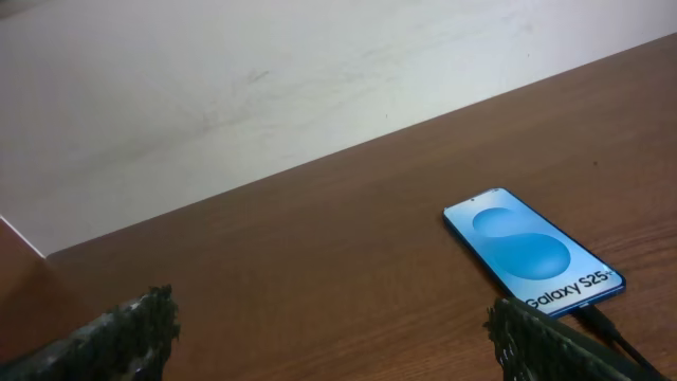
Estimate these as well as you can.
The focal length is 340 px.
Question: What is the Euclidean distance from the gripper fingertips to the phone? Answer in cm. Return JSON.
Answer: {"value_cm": 25.1}

